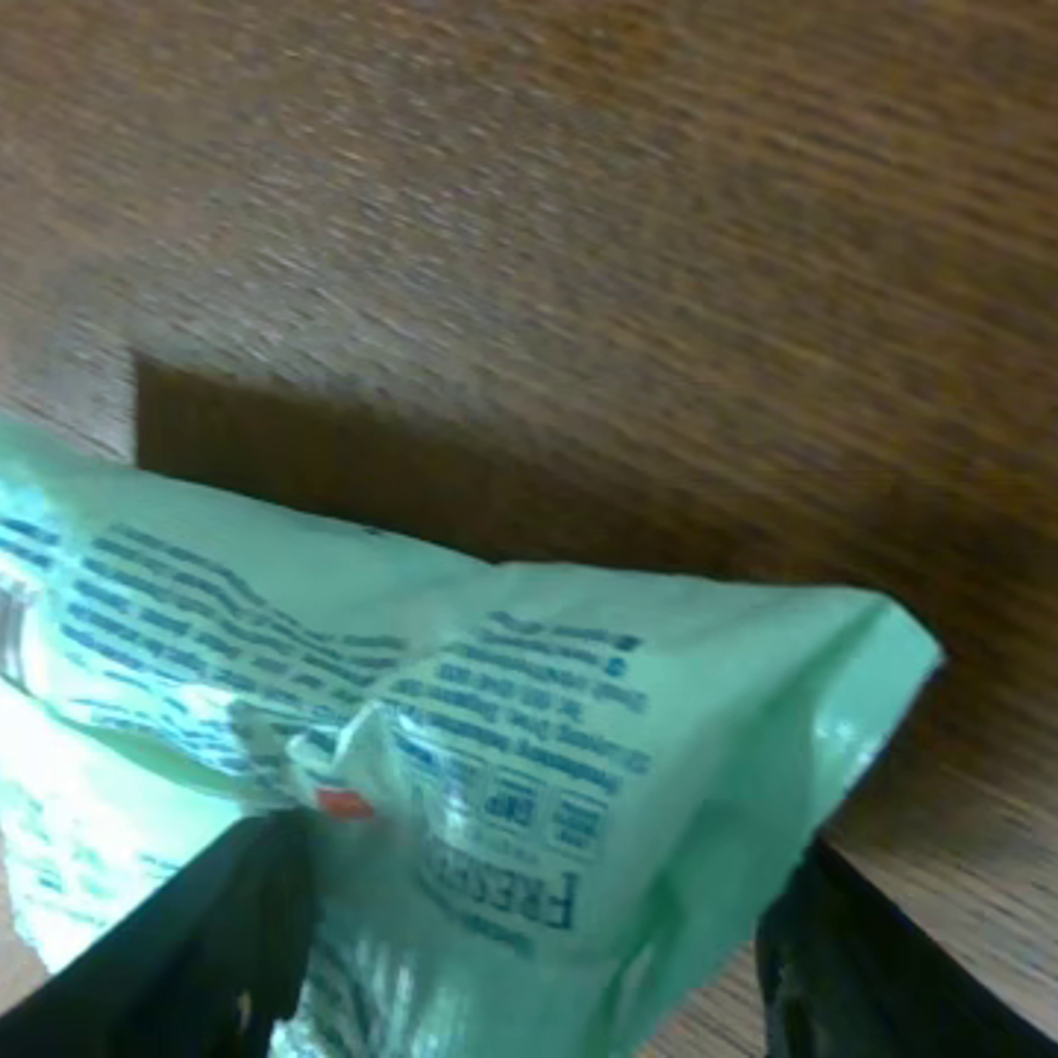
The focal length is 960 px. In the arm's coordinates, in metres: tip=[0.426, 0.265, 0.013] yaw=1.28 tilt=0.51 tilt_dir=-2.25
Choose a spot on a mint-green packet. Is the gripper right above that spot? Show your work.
Mint-green packet: pixel (577, 739)
Going straight down, the gripper lands at: (504, 876)
Offset right in the picture: about 0.010 m
Offset up in the picture: about 0.021 m
Picture right, in the arm's axes = (cos(yaw), sin(yaw)) = (cos(1.28), sin(1.28)) = (0.287, 0.958)
Picture up, in the arm's axes = (-sin(yaw), cos(yaw)) = (-0.958, 0.287)
Move = offset right * picture right + offset up * picture up = 0.010 * (0.287, 0.958) + 0.021 * (-0.958, 0.287) = (-0.017, 0.016) m
Target = tip + move = (0.426, 0.265) + (-0.017, 0.016) = (0.409, 0.281) m
Length of the move = sqrt((-0.017)^2 + 0.016^2) = 0.023 m
Lined up (within 0.02 m)? 0.023 >= 0.02, so no
